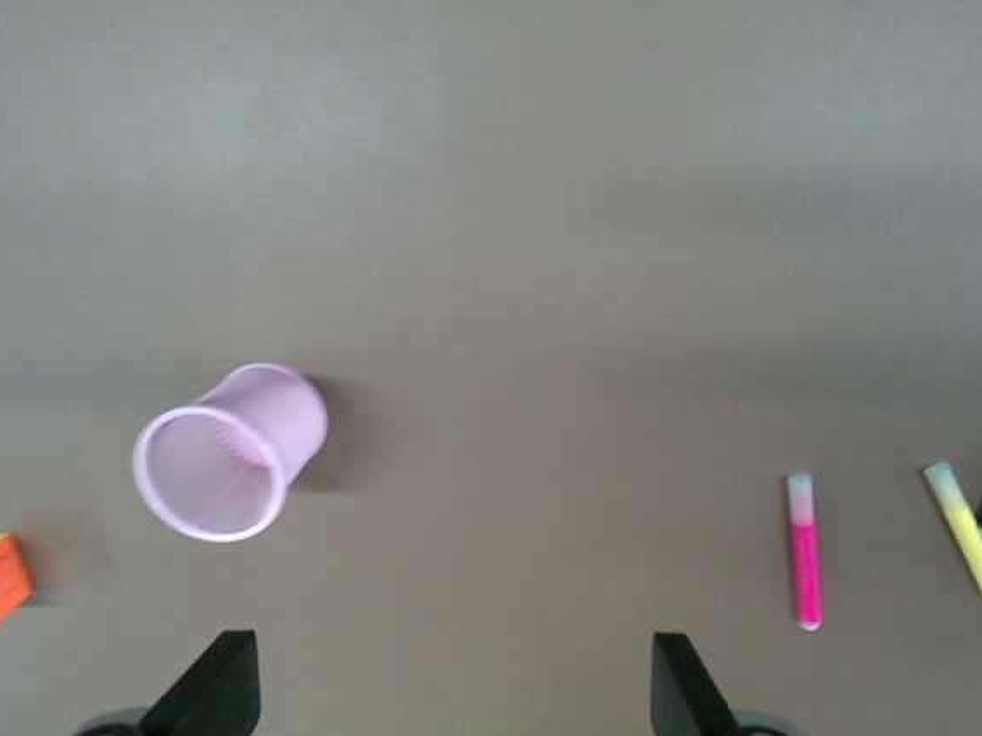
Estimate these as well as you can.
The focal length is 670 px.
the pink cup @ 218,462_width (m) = 0.08
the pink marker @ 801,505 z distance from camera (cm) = 48
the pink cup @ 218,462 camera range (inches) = 18
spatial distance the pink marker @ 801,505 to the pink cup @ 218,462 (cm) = 42
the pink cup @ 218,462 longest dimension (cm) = 13
